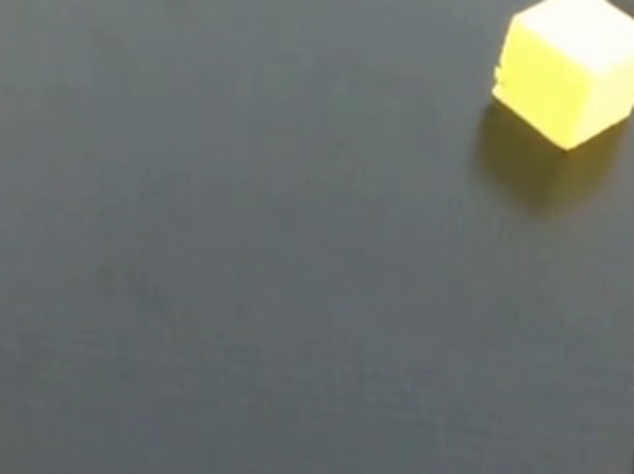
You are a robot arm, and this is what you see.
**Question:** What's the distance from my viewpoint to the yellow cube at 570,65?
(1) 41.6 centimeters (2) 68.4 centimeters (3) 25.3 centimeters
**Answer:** 1

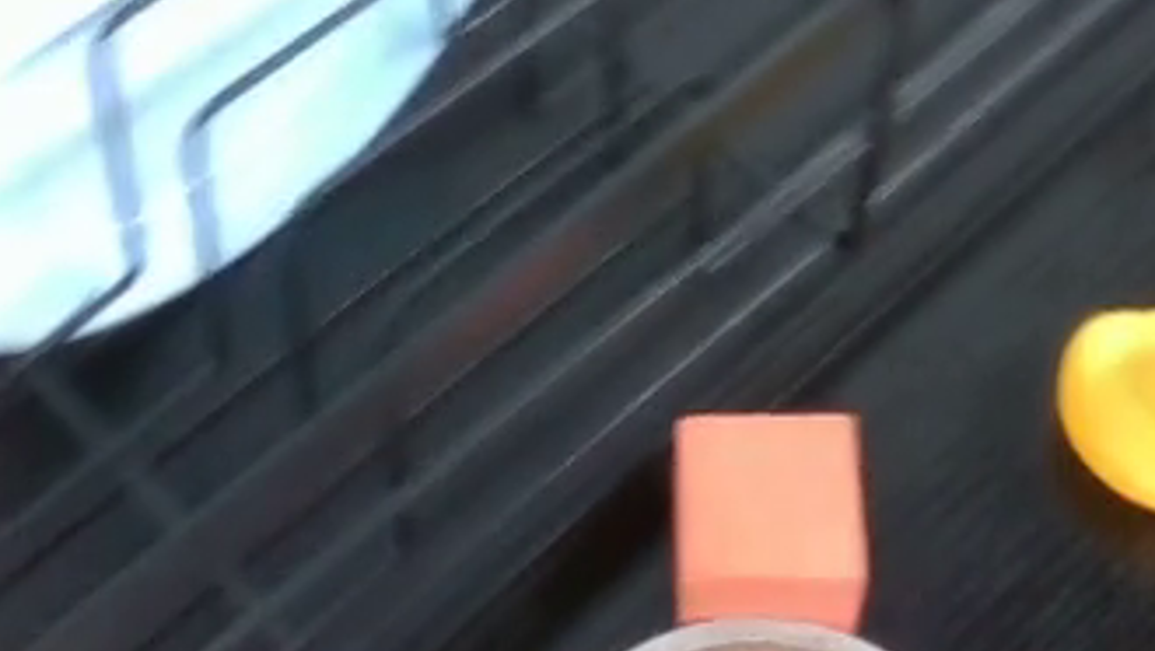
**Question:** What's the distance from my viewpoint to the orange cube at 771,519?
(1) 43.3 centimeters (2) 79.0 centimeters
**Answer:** 1

